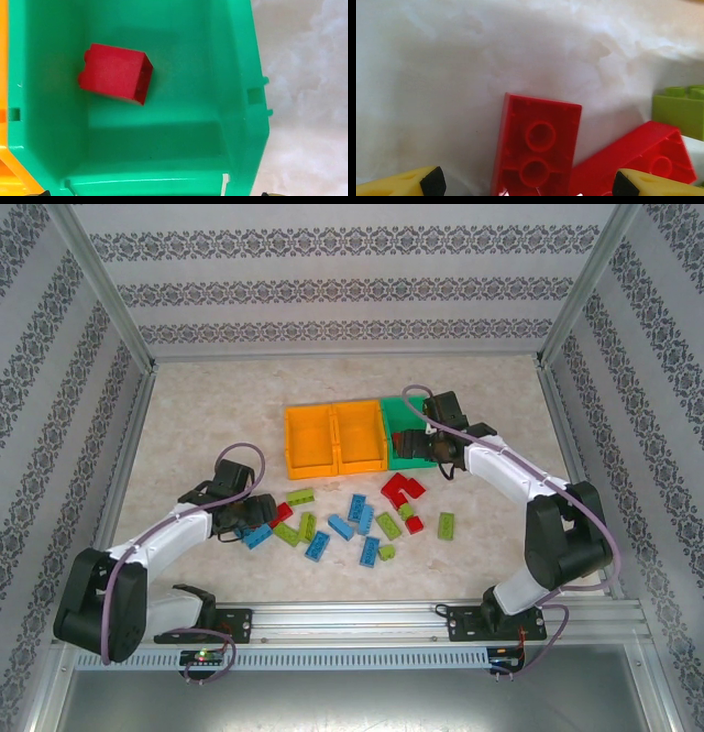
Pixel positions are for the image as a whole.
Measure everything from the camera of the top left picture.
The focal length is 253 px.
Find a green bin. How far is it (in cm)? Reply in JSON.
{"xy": [238, 115], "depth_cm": 11.9}
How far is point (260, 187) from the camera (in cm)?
17.6
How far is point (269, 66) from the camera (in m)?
0.18
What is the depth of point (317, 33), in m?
0.18
